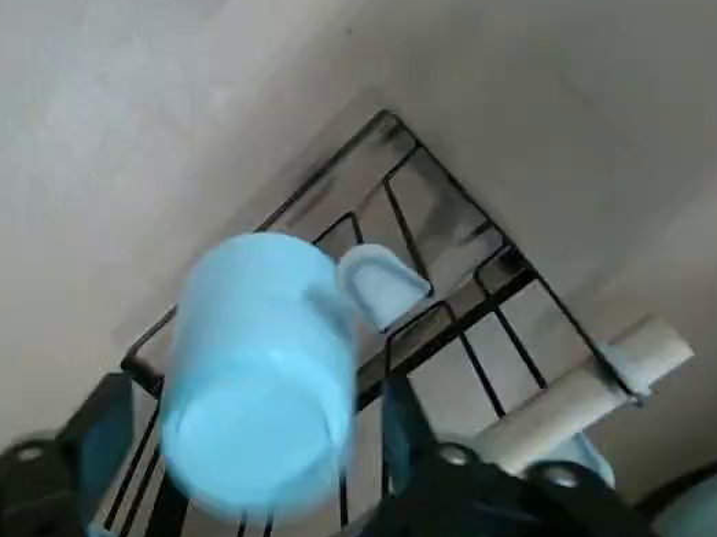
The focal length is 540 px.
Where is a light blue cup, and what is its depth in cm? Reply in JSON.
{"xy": [258, 363], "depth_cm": 14.5}
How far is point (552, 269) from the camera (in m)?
0.322
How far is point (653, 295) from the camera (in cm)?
32.6
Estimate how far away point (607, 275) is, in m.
0.322
